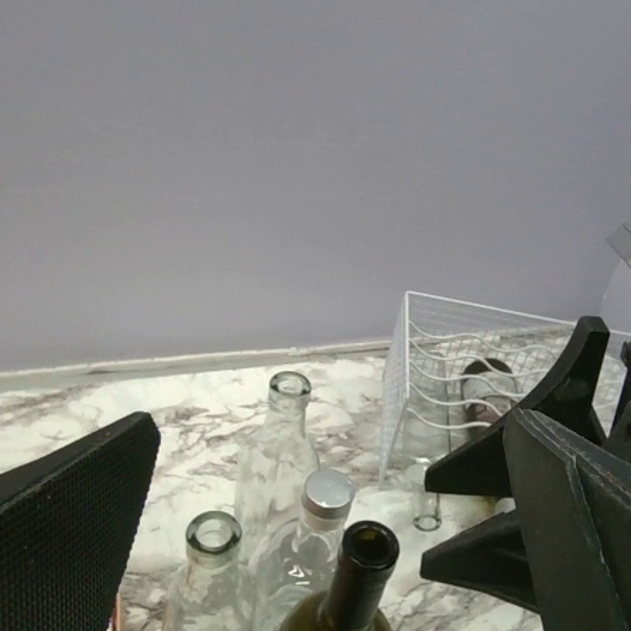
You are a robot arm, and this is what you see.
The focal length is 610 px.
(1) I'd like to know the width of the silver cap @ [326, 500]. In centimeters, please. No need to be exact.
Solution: For the silver cap @ [326, 500], the width is 3 cm.
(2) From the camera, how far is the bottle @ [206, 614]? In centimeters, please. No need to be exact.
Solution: The distance between the lens and the bottle @ [206, 614] is 35 cm.
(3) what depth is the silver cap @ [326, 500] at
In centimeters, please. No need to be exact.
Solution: The silver cap @ [326, 500] is at a depth of 39 cm.
